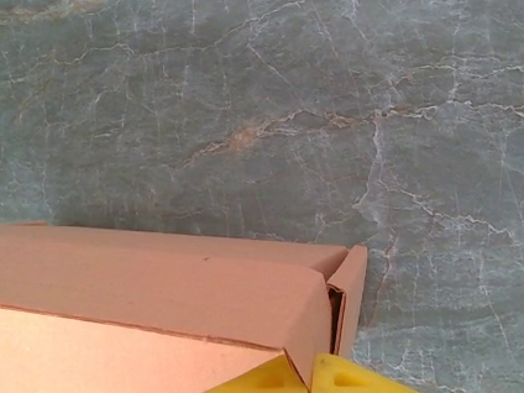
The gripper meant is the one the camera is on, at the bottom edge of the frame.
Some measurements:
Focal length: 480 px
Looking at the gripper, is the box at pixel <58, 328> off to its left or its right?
left

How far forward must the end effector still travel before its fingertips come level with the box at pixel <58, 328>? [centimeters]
1.6

